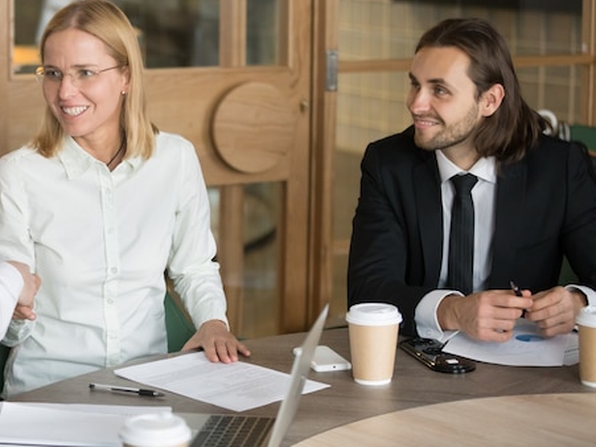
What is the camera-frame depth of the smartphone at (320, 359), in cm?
295.2
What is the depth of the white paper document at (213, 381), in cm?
289.6
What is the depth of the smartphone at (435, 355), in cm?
298.4
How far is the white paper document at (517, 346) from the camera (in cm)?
301.8
